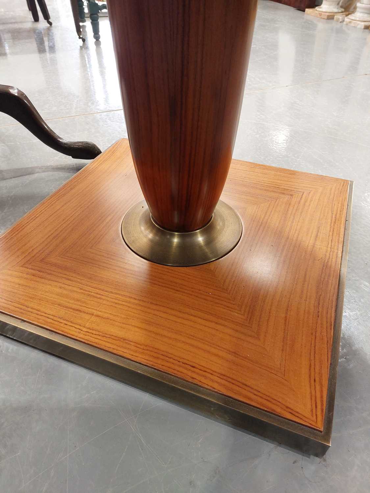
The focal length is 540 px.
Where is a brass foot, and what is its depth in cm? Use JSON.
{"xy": [181, 242], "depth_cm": 127.6}
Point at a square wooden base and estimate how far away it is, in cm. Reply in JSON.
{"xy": [324, 13], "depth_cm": 311.8}
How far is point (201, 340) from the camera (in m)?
1.141
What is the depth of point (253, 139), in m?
1.777
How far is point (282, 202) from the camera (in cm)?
138.3
